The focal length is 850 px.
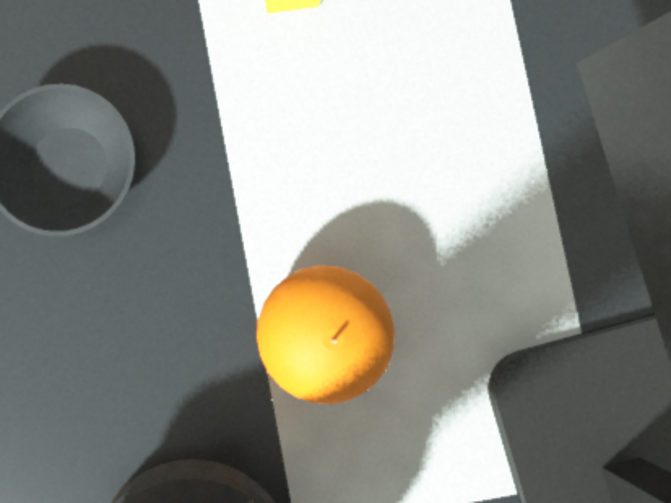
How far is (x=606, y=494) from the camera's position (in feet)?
1.896

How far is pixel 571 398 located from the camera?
0.576m

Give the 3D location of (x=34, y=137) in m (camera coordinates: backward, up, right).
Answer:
(-0.536, 0.076, -0.199)

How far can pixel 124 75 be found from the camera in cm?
55.1

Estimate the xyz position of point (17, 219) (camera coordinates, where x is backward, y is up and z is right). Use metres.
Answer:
(-0.504, 0.019, -0.197)

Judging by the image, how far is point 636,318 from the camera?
0.588 m

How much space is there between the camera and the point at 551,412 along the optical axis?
22.59 inches

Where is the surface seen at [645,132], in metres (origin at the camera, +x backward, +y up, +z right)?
(-0.450, 0.062, 0.155)

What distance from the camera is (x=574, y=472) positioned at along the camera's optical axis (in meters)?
0.575

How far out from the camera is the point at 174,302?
555mm

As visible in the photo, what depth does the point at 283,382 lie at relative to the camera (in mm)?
507

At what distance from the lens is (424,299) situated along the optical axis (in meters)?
0.574
